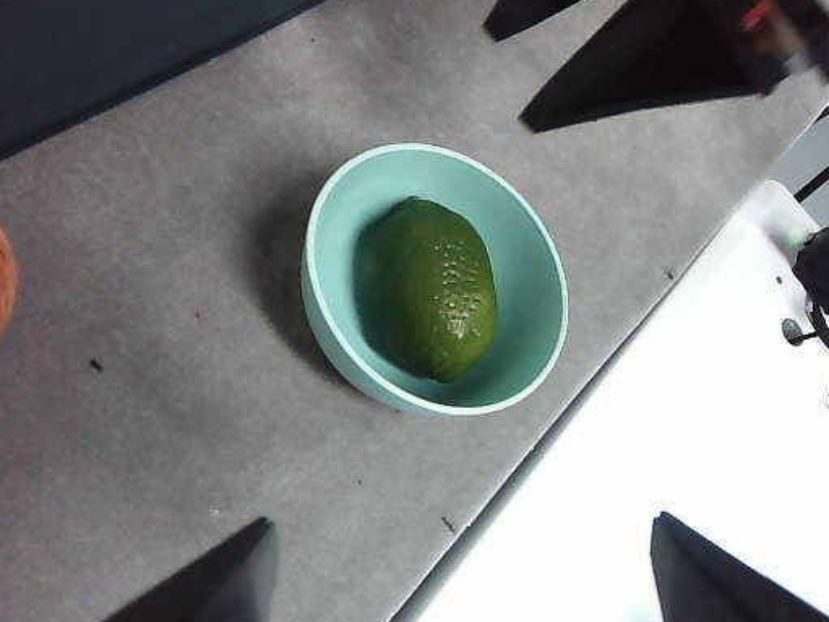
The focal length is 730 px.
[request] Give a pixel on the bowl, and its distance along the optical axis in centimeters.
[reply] (343, 211), 32cm
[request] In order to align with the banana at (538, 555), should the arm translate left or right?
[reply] This photo doesn't show any banana.
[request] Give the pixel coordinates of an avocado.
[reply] (425, 286)
